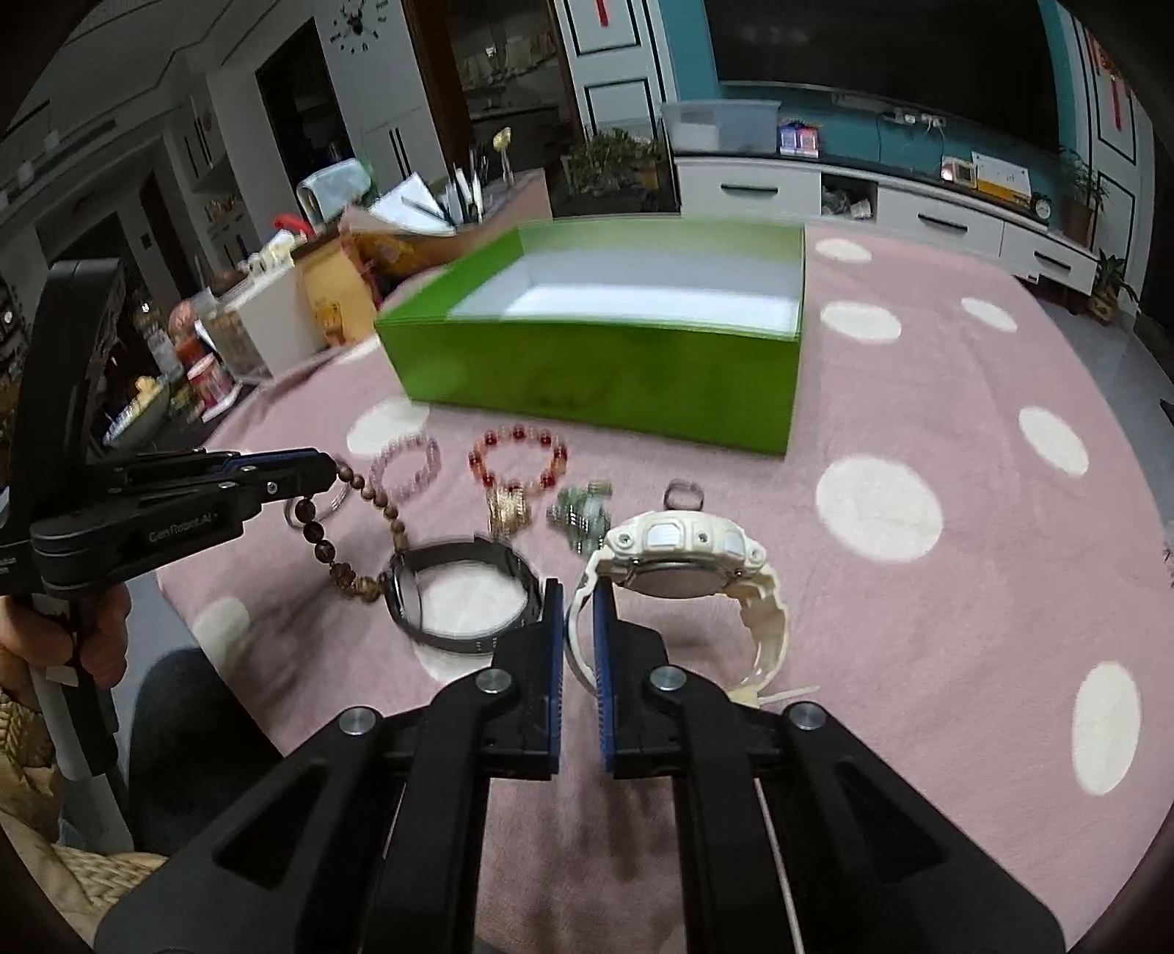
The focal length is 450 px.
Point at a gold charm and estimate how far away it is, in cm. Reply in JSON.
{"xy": [507, 505], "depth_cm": 22.4}
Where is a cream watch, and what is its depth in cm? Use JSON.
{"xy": [670, 555], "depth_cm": 10.6}
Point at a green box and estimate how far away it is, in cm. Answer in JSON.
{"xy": [666, 326], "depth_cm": 19.8}
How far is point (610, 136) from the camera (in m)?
1.62
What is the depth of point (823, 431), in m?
0.23
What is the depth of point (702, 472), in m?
0.23
